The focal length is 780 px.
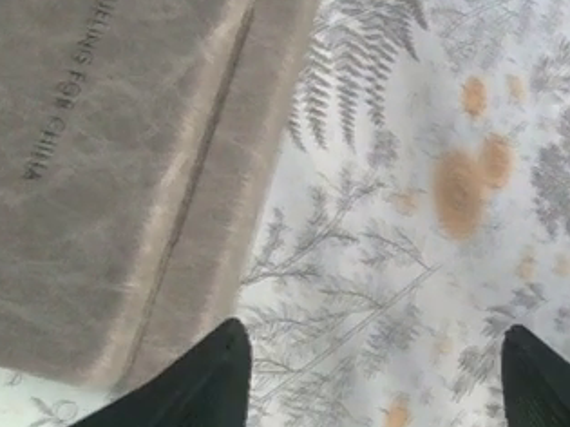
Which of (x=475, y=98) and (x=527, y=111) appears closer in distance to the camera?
(x=475, y=98)

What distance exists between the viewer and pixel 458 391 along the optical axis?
15.35 inches

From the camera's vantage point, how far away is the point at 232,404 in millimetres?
132

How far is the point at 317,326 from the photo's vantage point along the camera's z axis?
12.77 inches

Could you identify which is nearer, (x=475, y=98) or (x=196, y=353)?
(x=196, y=353)

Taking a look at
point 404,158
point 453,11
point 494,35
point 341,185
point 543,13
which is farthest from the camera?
point 543,13

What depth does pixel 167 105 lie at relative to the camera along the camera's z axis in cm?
21.3

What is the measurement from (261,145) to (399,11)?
169 millimetres

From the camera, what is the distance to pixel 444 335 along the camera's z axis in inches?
15.10

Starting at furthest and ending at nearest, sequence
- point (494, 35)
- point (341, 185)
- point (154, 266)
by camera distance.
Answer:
point (494, 35)
point (341, 185)
point (154, 266)

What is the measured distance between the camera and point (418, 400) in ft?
1.207

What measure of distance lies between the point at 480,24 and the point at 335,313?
189 millimetres

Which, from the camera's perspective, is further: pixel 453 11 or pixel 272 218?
pixel 453 11

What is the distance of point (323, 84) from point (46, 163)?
0.495 ft

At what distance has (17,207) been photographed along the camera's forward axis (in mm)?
207

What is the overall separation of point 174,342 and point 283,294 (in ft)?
0.345

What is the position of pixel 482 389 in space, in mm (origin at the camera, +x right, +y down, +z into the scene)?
(107, 95, 406)

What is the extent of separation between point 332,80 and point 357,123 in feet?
0.076

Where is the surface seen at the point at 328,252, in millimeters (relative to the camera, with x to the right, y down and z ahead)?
(20, 17, 331)

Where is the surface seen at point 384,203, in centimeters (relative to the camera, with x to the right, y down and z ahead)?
(4.7, -0.4, 35.7)

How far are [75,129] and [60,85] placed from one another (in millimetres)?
13

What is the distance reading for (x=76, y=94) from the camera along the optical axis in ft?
0.708

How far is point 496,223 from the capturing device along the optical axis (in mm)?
422
